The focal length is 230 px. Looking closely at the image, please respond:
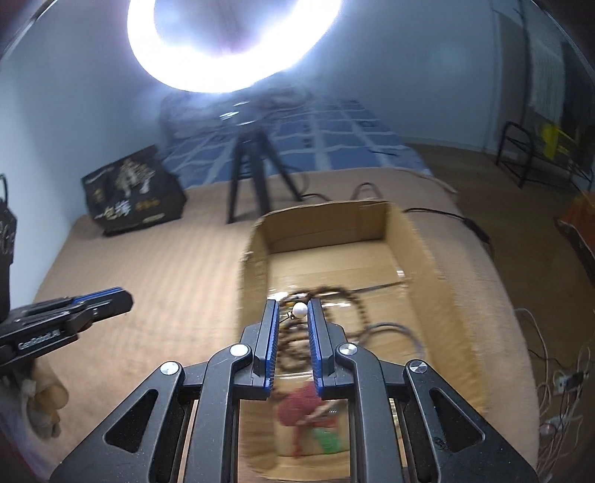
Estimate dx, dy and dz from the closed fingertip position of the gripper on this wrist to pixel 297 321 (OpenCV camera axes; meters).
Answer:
(0.003, 0.037, 0.090)

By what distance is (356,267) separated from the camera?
26.4cm

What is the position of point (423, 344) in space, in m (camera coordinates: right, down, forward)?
(0.128, 0.095, 0.183)

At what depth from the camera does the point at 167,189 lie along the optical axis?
366 mm

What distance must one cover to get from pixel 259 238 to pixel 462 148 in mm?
1866

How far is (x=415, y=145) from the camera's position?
1.31m

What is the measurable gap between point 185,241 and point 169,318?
0.14 metres

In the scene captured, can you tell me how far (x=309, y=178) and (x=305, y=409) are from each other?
1.306 ft

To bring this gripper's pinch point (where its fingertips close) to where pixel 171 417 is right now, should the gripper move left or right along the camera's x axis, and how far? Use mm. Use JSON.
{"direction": "left", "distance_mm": 37}

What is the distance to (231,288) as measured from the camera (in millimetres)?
275

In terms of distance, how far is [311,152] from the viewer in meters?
0.57

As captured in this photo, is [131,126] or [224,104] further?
[224,104]

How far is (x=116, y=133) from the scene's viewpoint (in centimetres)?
61.0

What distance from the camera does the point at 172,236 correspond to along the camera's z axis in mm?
369

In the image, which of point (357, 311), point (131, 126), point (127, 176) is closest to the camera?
point (357, 311)

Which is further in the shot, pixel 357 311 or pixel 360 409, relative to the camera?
pixel 357 311

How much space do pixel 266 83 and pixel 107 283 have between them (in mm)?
917

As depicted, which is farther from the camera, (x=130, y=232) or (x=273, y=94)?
(x=273, y=94)

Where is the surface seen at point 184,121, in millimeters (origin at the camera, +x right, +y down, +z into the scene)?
(-504, -583, 859)

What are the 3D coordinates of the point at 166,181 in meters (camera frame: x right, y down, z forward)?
(-0.231, -0.119, 0.359)

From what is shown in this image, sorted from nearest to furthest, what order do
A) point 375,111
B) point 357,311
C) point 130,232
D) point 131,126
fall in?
point 357,311, point 130,232, point 131,126, point 375,111

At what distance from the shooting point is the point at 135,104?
0.67 m

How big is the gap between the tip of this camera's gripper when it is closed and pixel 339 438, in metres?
0.13

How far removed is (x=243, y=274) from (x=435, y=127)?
5.677 ft

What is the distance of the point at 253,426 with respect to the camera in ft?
0.40

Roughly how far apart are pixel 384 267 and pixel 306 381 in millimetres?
158

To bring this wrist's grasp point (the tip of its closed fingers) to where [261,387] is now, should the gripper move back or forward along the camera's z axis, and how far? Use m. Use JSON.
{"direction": "back", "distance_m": 0.064}
